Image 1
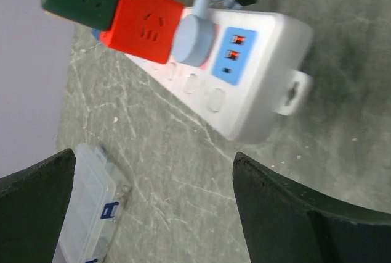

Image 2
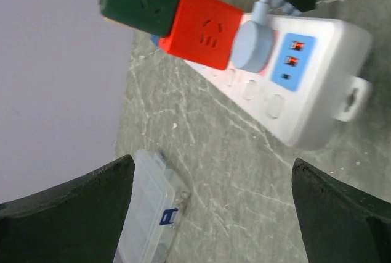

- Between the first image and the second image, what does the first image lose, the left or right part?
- Left.
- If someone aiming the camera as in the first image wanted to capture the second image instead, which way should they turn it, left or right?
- Left.
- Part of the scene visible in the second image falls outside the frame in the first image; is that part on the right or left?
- Left.
